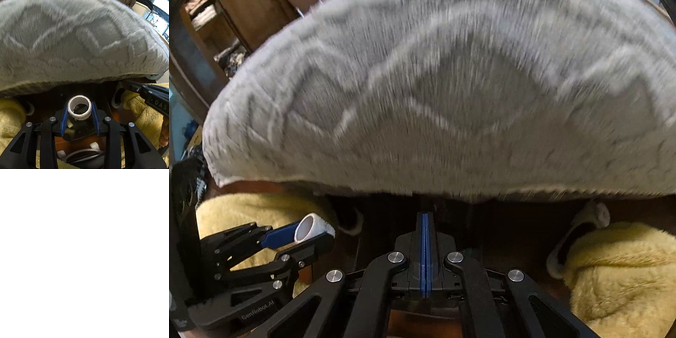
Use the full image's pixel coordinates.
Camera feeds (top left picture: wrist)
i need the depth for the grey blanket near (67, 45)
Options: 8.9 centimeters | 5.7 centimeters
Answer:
8.9 centimeters
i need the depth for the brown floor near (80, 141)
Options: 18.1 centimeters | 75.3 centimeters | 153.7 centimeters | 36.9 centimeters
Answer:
36.9 centimeters
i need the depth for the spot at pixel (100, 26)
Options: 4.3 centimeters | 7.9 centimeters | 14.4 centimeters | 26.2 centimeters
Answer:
7.9 centimeters
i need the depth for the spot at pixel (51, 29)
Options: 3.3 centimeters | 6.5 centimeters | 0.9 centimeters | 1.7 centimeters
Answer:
6.5 centimeters
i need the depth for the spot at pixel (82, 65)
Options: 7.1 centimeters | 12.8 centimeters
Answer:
12.8 centimeters
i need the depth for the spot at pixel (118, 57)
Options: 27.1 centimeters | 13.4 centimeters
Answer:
13.4 centimeters
